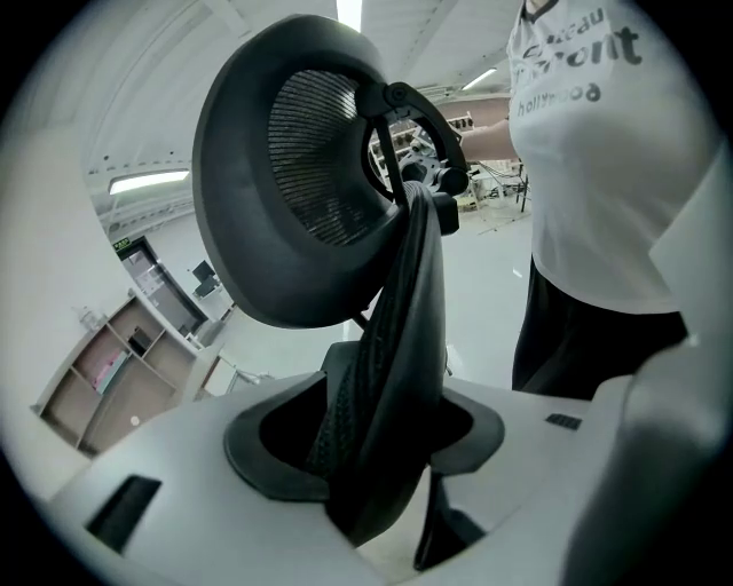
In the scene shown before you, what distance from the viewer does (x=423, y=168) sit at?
342 mm

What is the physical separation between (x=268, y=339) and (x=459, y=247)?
269.3 centimetres

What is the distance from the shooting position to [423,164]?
13.02 inches

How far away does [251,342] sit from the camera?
84.41 inches

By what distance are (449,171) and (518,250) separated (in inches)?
73.04

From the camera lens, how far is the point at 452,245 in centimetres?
204.3

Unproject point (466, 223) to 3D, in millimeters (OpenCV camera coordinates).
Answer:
(1527, -991, 2323)

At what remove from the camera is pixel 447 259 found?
6.198ft

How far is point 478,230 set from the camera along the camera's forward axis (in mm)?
2065

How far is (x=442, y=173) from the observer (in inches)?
12.78

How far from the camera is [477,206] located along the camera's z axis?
236.2cm

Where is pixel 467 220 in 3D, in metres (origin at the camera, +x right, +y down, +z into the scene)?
(1.599, -1.080, 2.390)

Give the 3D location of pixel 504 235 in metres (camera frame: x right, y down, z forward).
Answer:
(1.701, -0.662, 1.746)

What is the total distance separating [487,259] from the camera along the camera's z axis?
1.597 metres
